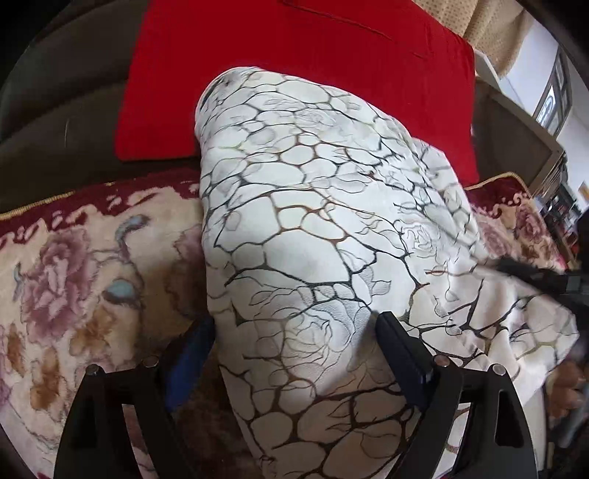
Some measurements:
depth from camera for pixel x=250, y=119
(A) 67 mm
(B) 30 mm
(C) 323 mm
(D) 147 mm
D
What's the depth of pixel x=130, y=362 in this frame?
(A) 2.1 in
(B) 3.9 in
B
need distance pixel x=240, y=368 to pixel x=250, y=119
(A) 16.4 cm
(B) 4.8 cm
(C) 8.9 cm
A
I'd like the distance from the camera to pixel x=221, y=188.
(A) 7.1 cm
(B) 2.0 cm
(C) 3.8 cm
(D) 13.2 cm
D
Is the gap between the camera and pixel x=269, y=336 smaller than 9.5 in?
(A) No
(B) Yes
B
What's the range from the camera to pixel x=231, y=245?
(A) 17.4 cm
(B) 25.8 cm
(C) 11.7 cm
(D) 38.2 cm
C
